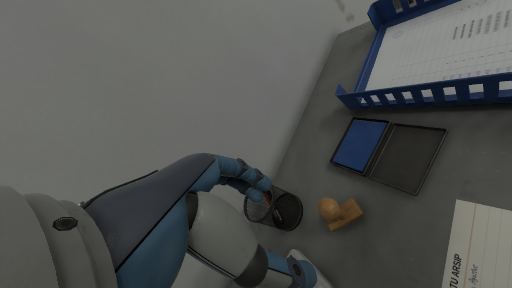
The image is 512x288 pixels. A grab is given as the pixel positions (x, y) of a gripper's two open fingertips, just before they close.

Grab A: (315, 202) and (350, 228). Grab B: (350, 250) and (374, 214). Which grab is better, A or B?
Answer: A

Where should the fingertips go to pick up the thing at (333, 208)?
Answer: [[328, 226], [340, 196]]

